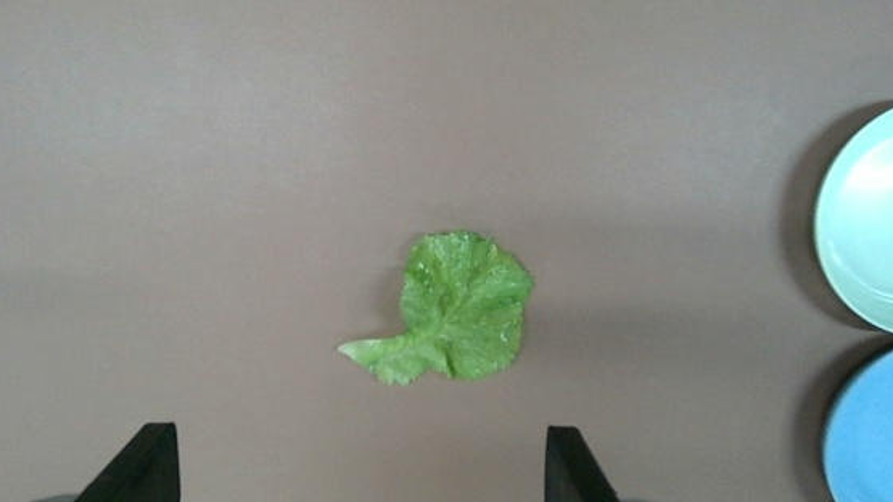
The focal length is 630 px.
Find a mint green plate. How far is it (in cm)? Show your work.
Position in the image: (863, 218)
Opposite edges: (862, 127), (862, 317)
Apparent size = 317 - 127 = 190 px
True size: about 15.7 cm
Depth = focal length * true size / apparent size = 630 * 15.7 / 190 = 52.1 cm
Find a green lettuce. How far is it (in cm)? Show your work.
Position in the image: (465, 287)
Opposite edges: (404, 384), (502, 250)
Apparent size = sqrt((502 - 404)^2 + (384 - 250)^2) = 166 px
True size: about 14.3 cm
Depth = focal length * true size / apparent size = 630 * 14.3 / 166 = 54.3 cm
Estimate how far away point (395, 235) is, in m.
0.53
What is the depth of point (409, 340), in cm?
53.4
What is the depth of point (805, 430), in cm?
55.0
